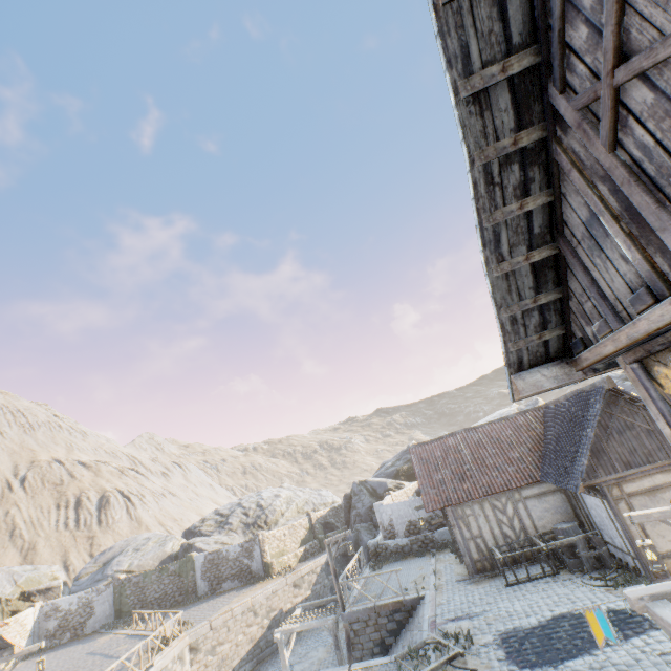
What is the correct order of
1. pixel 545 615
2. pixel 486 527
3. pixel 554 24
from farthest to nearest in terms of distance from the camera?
pixel 486 527 > pixel 545 615 > pixel 554 24

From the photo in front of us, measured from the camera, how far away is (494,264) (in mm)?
3100

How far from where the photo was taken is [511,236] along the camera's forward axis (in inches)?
117

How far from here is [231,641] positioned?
2020cm

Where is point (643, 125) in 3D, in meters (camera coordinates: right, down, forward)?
(1.70, -1.16, 1.86)

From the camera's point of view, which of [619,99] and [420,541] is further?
[420,541]

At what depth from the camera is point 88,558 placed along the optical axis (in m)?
44.5

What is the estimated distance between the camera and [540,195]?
2.80m

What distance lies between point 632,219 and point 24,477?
82.1 meters

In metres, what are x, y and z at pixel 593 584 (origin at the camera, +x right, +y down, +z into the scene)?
(8.77, 8.45, 11.38)

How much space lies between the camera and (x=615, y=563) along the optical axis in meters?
12.3

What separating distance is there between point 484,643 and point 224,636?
17383mm

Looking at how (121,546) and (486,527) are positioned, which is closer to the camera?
(486,527)

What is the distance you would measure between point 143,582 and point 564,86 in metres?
37.7

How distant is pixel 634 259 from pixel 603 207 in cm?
42

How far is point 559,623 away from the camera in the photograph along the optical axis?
9.89m

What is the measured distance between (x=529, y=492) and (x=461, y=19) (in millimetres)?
17846

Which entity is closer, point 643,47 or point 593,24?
point 643,47

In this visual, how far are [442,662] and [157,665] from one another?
14842 millimetres

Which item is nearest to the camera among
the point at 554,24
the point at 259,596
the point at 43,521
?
the point at 554,24

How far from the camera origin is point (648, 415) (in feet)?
38.1

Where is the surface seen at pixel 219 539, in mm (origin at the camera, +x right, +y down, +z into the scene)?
(-11039, 19431, 31969)

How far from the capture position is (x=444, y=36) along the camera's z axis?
2.30 metres
